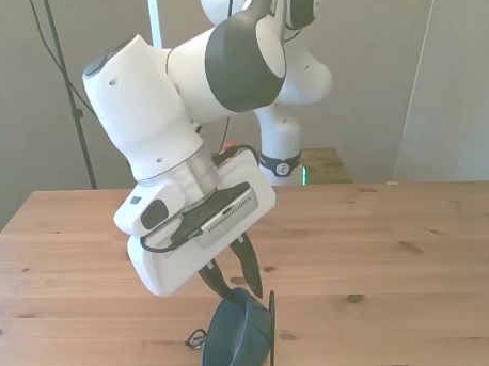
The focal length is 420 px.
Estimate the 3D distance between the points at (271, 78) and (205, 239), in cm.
19.3
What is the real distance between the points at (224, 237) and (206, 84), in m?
0.177
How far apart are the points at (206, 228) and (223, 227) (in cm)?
2.4
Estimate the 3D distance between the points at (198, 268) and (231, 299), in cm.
6.6
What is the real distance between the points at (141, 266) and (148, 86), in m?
0.185
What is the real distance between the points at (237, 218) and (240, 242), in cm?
3.5
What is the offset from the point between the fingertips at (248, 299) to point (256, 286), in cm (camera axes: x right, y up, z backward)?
1.1, 1.8, 0.8
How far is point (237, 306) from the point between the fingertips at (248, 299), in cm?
2.7
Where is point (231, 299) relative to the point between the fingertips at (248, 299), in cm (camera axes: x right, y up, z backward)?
-2.4, 0.5, 2.8
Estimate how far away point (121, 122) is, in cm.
41.5
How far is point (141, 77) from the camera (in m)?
0.406
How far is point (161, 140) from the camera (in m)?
0.427
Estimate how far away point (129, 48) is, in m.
0.405
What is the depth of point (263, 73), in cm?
42.2
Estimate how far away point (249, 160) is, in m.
0.513
